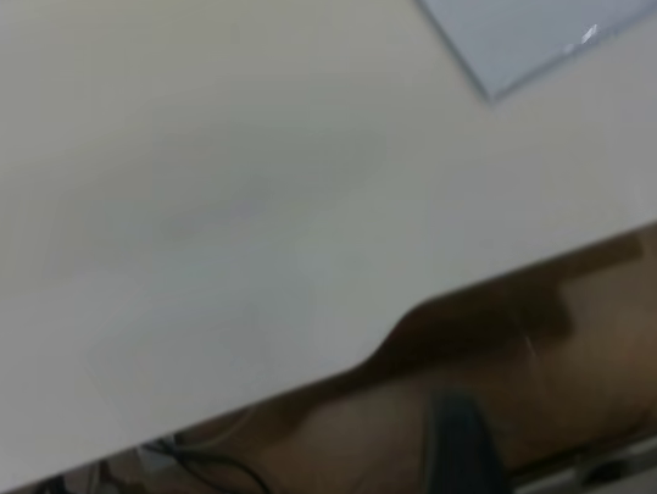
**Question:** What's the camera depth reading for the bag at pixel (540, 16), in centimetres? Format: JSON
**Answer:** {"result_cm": 50.9}

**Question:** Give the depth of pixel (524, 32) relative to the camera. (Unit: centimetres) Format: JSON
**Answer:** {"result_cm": 50.6}

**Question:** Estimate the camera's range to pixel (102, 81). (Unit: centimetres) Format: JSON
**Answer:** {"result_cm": 49.2}

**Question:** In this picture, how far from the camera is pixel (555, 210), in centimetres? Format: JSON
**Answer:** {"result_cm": 48.0}

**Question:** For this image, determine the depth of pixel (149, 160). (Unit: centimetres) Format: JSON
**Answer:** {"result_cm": 48.0}

